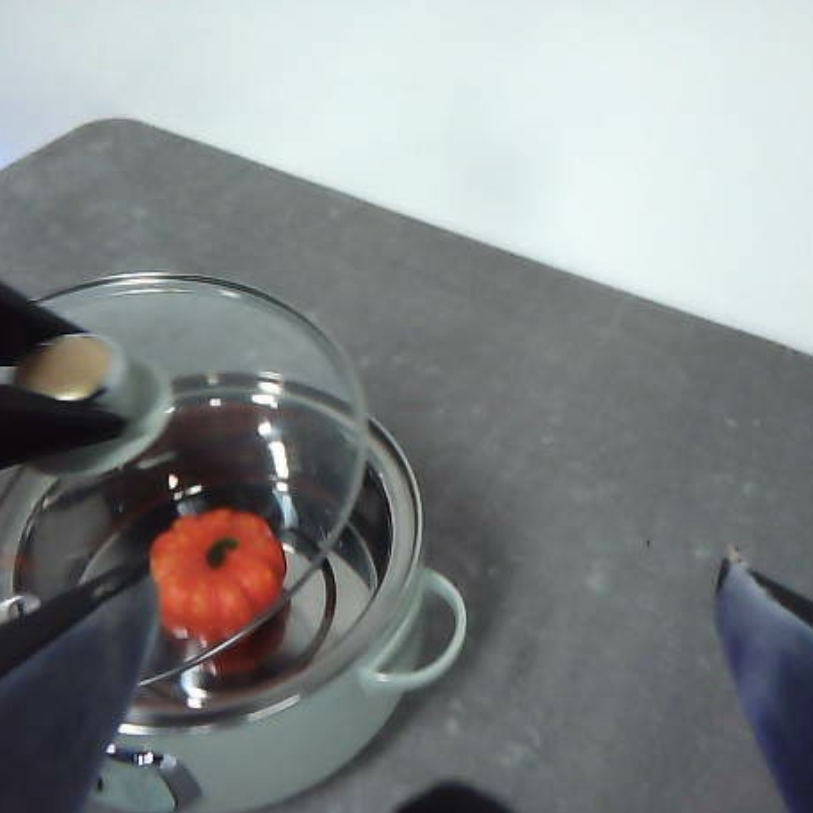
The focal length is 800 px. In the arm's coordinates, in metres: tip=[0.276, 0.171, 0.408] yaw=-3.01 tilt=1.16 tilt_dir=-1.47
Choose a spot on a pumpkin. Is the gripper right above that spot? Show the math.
Pumpkin: pixel (217, 570)
Going straight down, the gripper lands: below the picture
Offset right in the picture ≈ -0.098 m
Offset up in the picture ≈ 0.188 m
Picture right, in the arm's axes = (cos(yaw), sin(yaw)) = (cos(-3.01), sin(-3.01)) = (-0.991, -0.131)
Picture up, in the arm's axes = (-sin(yaw), cos(yaw)) = (0.131, -0.991)
Move = offset right × picture right + offset up × picture up = -0.098 × (-0.991, -0.131) + 0.188 × (0.131, -0.991) = (0.122, -0.173) m
New position = tip + move = (0.276, 0.171) + (0.122, -0.173) = (0.398, -0.002) m
Length of the move = √(0.122² + (-0.173)²) = 0.212 m
Lined up (within 0.02 m)? 0.212 ≥ 0.02, so no
